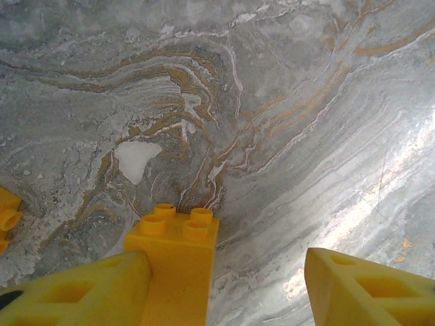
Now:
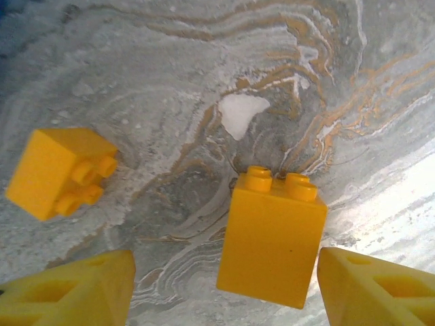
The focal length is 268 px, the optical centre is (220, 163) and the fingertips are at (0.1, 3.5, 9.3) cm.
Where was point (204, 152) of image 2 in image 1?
[105, 197]
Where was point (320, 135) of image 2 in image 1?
[211, 175]
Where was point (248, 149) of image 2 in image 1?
[146, 192]
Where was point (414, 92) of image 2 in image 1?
[289, 131]
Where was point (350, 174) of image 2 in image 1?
[243, 209]
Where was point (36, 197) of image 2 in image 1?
out of view
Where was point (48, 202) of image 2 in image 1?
out of view
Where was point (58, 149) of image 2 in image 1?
out of view
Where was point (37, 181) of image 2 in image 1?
out of view
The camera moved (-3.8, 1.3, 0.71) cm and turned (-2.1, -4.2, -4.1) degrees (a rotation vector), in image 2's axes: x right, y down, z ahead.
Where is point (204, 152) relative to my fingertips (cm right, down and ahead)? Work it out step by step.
Match in image 1: (105, 197)
Lens distortion: small
Without the rotation = (105, 197) rotated by (2.1, 4.2, 4.1) degrees = (126, 179)
Parallax in x = 126 - 204 = -78 px
Pixels from centre = 126 - 220 = -94 px
Depth = (focal length × move right - pixels from centre × move ahead) / parallax = (268 × (-3.8) - (-94) × 0.71) / (-78) = (-1018.4 - (-66.74)) / (-78) = -951.66 / (-78) = 12.2 cm
Right of the camera = (x - centre x) × depth / focal length = (204 - 220) × 12.2 / 268 = -0.7 cm
Down from the camera = (y - centre y) × depth / focal length = (152 - 163) × 12.2 / 268 = -0.5 cm
Offset = (right, down, depth) - fingertips = (-0.7, -0.5, 12.2) - (0.1, 3.5, 9.3) = (-0.8, -4.0, 2.9) cm
If I closed now, would that point be between the fingertips? no
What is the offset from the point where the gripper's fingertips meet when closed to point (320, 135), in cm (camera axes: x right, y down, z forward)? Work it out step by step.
Match in image 1: (211, 175)
Lens distortion: small
Without the rotation = (211, 175) rotated by (2.1, 4.2, 4.1) degrees = (230, 165)
Parallax in x = 230 - 320 = -90 px
Pixels from centre = 230 - 220 = 10 px
Depth = (focal length × move right - pixels from centre × move ahead) / parallax = (268 × (-3.8) - 10 × 0.71) / (-90) = (-1018.4 - 7.1) / (-90) = -1025.5 / (-90) = 11.4 cm
Right of the camera = (x - centre x) × depth / focal length = (320 - 220) × 11.4 / 268 = 4.3 cm
Down from the camera = (y - centre y) × depth / focal length = (135 - 163) × 11.4 / 268 = -1.2 cm
Offset = (right, down, depth) - fingertips = (4.3, -1.2, 11.4) - (0.1, 3.5, 9.3) = (4.2, -4.7, 2.1) cm
If I closed now, would that point be between the fingertips? no
